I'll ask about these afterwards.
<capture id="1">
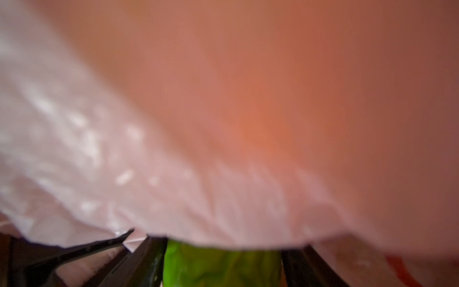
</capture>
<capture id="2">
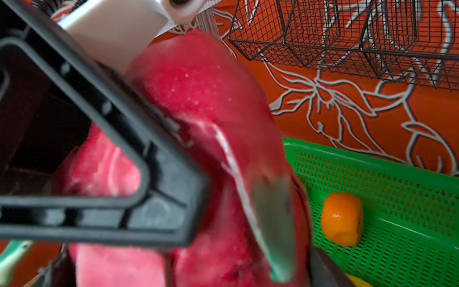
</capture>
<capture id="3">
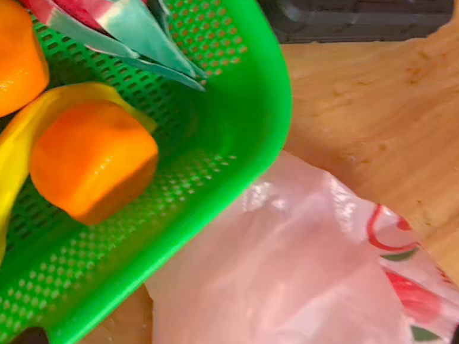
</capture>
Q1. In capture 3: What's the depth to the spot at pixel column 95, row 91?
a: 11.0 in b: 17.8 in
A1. a

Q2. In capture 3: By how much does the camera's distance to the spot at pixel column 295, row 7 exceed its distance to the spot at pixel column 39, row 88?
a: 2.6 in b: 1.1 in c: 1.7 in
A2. a

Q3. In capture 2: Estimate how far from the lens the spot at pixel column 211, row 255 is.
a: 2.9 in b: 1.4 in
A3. a

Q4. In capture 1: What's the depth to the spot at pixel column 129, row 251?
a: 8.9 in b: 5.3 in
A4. b

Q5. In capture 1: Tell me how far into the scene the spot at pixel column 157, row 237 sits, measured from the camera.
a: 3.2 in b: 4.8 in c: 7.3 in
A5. a

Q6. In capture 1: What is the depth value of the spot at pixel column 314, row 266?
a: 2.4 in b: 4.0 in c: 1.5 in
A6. a

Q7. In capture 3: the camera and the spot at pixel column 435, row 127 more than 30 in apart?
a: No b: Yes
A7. a

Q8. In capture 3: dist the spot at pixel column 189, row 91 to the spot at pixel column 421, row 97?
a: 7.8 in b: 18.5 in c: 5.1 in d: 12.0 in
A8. d

